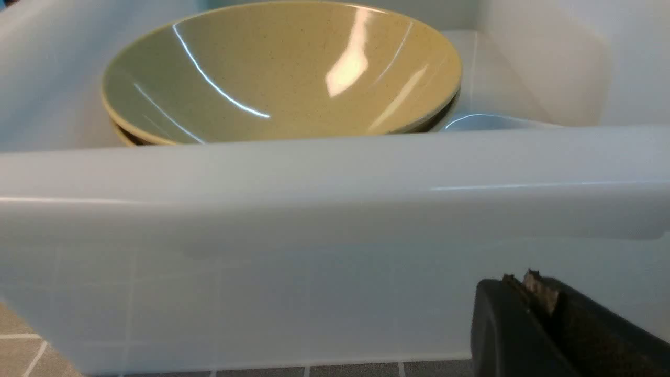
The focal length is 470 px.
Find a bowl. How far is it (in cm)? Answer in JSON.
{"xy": [275, 69], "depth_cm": 38.4}
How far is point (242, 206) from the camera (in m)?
0.140
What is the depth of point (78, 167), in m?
0.150
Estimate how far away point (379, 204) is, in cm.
13.8
